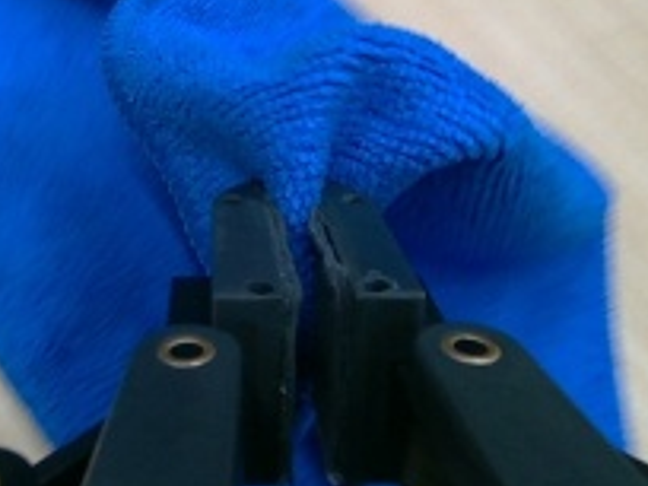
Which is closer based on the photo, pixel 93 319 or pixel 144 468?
pixel 144 468

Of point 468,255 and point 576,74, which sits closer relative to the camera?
point 468,255

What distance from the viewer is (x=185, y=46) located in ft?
0.408

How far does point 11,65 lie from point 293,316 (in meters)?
0.120

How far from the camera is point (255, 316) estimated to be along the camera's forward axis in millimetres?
78

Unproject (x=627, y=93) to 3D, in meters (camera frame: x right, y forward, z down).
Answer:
(0.098, 0.238, -0.050)

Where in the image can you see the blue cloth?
(258,58)

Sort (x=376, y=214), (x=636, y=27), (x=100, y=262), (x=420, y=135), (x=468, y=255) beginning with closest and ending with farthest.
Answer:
(x=376, y=214), (x=420, y=135), (x=100, y=262), (x=468, y=255), (x=636, y=27)

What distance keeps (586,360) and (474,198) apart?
57 millimetres

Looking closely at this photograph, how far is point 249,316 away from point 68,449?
0.023 m

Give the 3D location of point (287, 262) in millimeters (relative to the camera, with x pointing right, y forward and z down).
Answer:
(-5, 87, 2)

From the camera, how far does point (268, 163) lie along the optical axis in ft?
0.363

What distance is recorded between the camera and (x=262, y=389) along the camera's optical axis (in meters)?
0.080

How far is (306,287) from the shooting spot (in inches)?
3.78

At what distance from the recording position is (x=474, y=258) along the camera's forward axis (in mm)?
168

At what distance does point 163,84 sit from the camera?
119 millimetres

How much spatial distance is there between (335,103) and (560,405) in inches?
2.62

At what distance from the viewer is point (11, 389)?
5.11 inches
